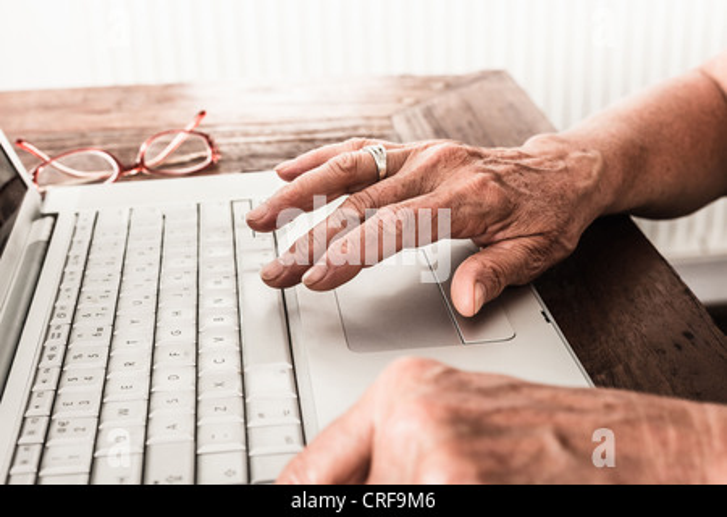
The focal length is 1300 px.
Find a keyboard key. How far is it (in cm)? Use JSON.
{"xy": [262, 322], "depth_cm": 71.7}
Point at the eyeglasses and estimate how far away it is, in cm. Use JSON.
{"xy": [147, 160], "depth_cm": 94.1}
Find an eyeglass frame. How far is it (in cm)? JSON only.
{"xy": [138, 160], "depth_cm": 93.1}
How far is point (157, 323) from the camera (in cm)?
71.6
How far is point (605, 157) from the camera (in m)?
0.843
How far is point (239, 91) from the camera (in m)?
1.081
